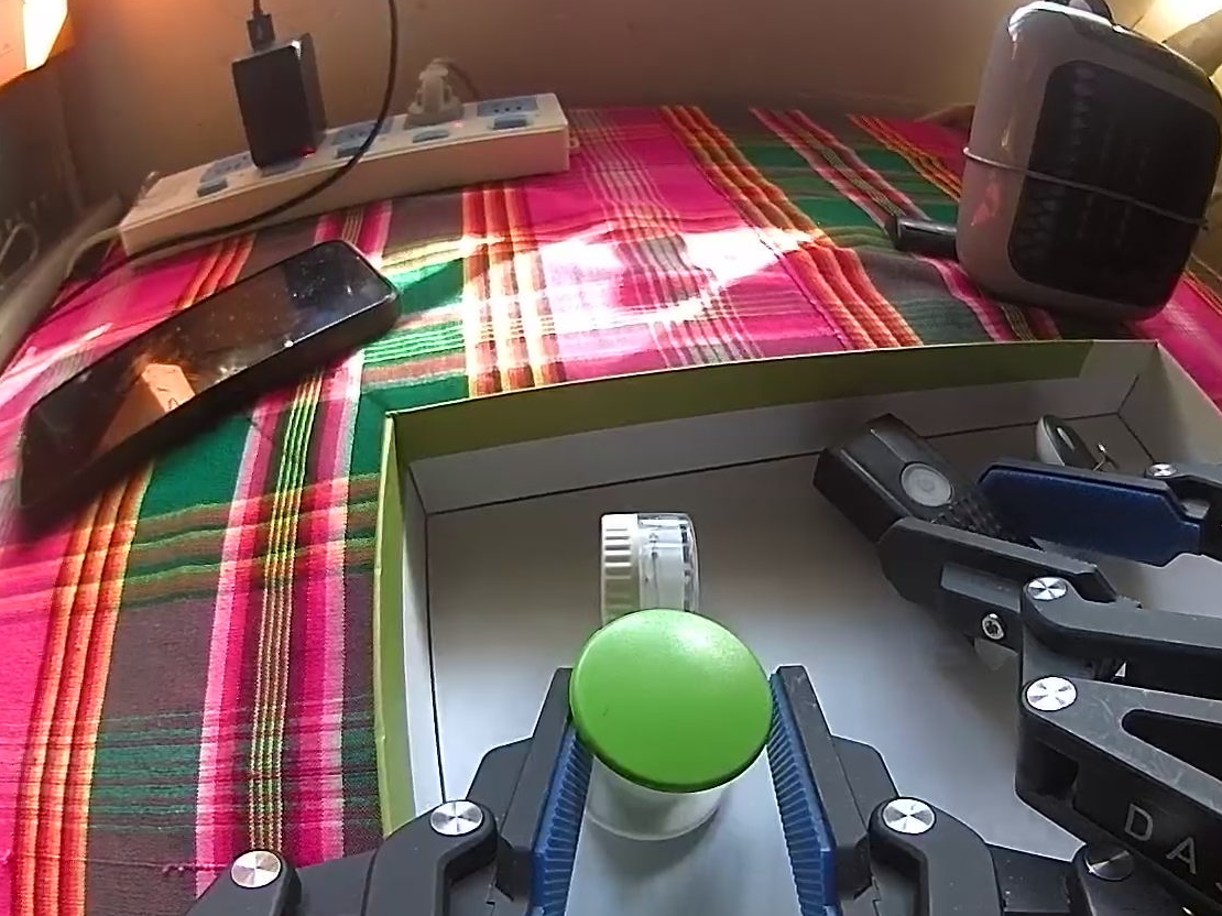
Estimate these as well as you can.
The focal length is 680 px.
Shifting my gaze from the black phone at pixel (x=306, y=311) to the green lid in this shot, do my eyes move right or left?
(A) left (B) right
(B) right

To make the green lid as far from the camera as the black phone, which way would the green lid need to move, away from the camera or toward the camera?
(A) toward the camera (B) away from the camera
(B) away from the camera

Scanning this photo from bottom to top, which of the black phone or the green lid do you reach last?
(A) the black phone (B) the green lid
(A) the black phone

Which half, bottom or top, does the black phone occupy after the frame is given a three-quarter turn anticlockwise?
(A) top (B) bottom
(A) top

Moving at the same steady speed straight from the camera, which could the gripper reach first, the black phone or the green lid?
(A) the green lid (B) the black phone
(A) the green lid

